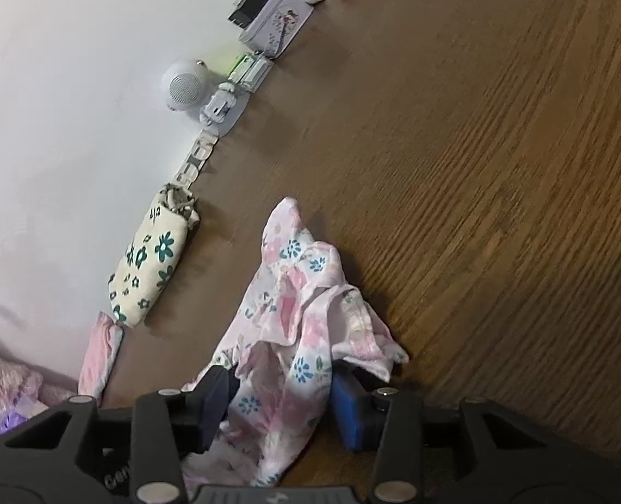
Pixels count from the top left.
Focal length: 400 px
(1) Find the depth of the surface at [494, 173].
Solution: It's roughly 153 mm from the lens.
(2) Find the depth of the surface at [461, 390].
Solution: It's roughly 124 mm from the lens.
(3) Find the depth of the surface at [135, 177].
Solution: It's roughly 638 mm from the lens.
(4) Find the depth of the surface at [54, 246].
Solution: It's roughly 629 mm from the lens.
